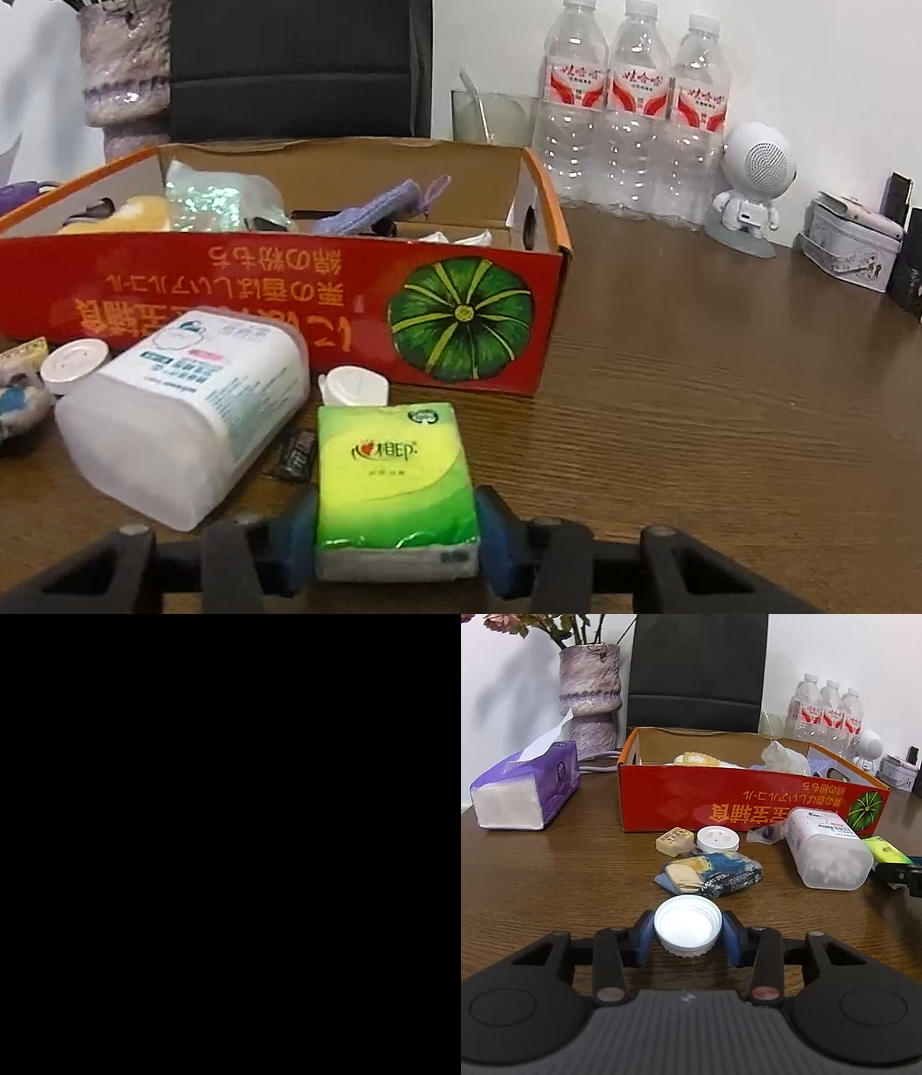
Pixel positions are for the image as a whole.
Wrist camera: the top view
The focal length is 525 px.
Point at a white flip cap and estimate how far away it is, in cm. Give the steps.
Location: (356, 386)
Endpoints: (318, 386), (389, 386)
Apparent span = 389 - 318 = 71 px
Real span ≈ 3.0 cm
Depth = focal length · real span / apparent span = 525 · 3.0 / 71 = 22.2 cm
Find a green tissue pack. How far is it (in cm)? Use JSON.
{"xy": [395, 483], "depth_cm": 14.5}
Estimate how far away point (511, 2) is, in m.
0.434
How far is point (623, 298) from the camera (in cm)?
33.0
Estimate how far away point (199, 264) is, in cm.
21.8
